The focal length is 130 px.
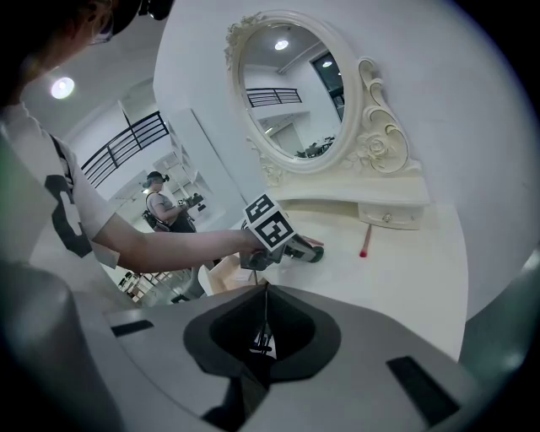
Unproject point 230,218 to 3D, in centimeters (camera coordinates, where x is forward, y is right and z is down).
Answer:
(134.5, -39.9, -4.8)

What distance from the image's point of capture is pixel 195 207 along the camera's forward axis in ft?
7.527

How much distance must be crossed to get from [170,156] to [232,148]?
2.925 m

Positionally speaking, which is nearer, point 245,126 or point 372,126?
point 372,126

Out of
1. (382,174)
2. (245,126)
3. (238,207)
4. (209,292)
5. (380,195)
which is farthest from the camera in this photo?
(238,207)

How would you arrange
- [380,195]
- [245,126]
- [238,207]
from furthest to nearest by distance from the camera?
1. [238,207]
2. [245,126]
3. [380,195]

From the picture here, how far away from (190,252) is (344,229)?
0.409m

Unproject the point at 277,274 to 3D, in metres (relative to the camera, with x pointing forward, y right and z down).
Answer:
(0.340, 0.026, 0.142)

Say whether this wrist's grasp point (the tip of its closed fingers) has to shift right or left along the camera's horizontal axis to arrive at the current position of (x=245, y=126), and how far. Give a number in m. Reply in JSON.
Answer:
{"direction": "left", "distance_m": 0.105}

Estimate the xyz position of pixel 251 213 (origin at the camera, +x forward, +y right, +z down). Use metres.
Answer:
(0.233, -0.029, -0.019)

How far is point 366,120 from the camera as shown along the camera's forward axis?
23.2 centimetres

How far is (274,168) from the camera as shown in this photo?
2.065 feet

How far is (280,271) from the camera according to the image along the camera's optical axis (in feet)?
1.129

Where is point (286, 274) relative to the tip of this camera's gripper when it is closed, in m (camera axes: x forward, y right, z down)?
(0.219, 0.057, 0.084)

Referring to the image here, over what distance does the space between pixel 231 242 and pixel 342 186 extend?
1.248 ft

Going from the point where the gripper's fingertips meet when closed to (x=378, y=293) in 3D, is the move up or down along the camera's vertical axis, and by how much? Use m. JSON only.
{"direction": "down", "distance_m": 0.077}

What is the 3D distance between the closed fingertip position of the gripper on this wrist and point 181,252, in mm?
211

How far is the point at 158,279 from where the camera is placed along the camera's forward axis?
2536 millimetres

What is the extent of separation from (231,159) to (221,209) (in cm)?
68.6

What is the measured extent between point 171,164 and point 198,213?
2111 mm

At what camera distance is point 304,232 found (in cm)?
43.5

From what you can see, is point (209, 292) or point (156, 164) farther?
point (156, 164)

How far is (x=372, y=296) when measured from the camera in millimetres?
178

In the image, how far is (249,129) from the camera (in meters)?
0.559

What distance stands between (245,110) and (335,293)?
2.625 ft

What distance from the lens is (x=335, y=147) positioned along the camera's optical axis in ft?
1.142
